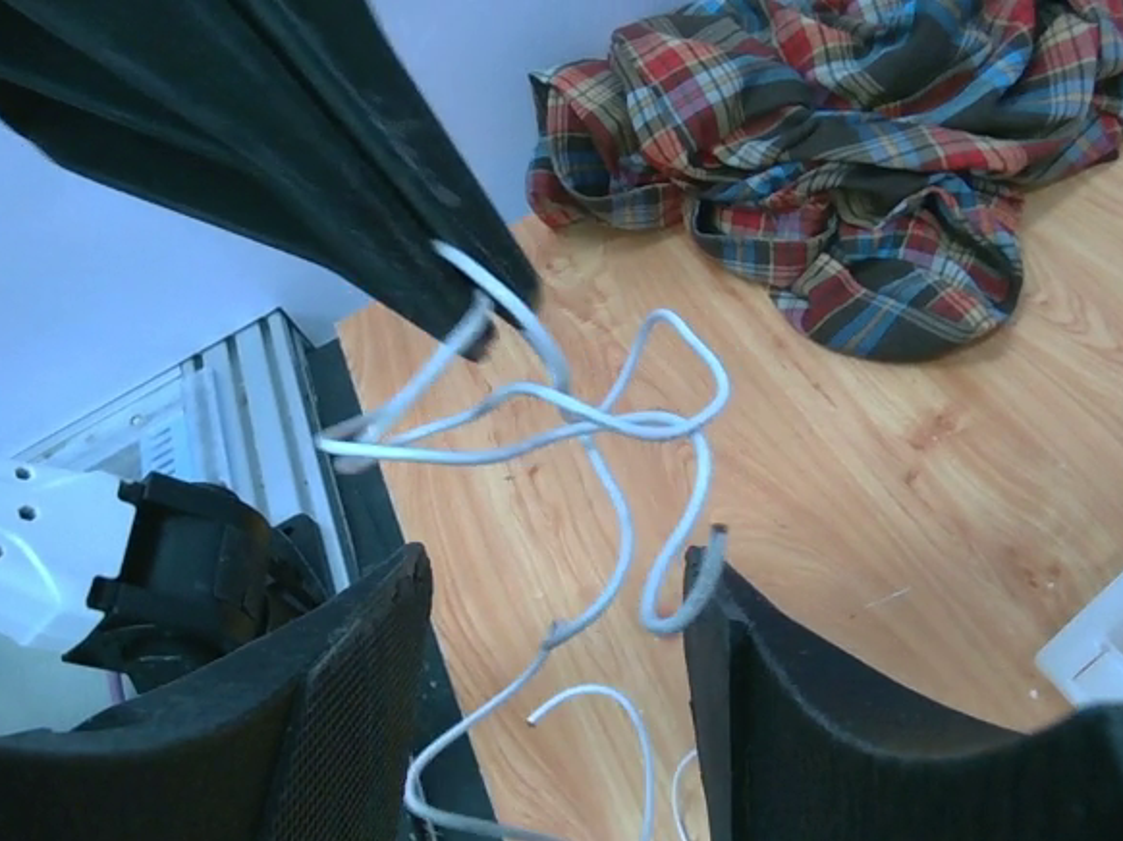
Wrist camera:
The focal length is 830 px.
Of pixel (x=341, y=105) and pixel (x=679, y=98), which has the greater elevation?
pixel (x=341, y=105)
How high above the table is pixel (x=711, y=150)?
roughly 0.062 m
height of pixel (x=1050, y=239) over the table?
roughly 0.000 m
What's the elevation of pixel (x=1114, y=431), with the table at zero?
roughly 0.000 m
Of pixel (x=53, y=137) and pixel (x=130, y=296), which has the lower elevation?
pixel (x=130, y=296)
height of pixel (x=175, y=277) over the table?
roughly 0.067 m
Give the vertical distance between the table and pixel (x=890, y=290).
roughly 0.020 m
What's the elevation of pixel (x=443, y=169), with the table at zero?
roughly 0.327 m
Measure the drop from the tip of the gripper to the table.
roughly 0.258 m
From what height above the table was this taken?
roughly 0.386 m
